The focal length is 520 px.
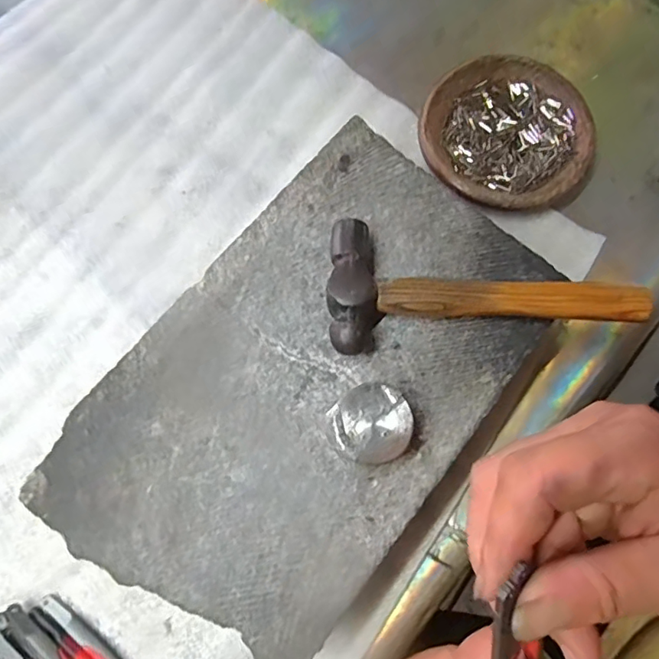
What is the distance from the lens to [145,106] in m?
0.369

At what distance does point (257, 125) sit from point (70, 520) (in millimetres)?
264

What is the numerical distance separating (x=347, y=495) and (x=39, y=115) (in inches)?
12.79

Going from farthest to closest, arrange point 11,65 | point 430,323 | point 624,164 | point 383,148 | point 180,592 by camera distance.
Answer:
point 11,65 → point 624,164 → point 383,148 → point 430,323 → point 180,592

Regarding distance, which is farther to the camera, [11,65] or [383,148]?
[11,65]

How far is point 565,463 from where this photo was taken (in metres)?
0.154

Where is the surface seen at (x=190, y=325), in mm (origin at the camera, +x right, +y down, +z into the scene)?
(-67, -1, 257)

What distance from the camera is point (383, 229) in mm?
270

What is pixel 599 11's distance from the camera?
378 mm

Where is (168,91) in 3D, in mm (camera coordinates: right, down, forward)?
(-110, -163, 372)

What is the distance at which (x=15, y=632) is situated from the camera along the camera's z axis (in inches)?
10.49

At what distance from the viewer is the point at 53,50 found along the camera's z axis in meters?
0.383

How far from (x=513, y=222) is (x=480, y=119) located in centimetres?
7.9

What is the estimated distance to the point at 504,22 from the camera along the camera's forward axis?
0.382 metres

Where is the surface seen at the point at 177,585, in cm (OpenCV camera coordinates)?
(-6.4, 11.0, 22.4)

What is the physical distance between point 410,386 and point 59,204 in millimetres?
257

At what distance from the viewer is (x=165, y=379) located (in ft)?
0.821

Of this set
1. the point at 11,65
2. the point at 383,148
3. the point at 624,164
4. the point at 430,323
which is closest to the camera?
the point at 430,323

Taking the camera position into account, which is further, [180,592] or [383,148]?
[383,148]

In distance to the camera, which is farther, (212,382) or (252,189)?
(252,189)

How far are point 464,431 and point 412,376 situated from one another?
0.116 ft

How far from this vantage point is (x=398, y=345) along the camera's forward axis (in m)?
0.251

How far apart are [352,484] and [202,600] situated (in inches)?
3.11
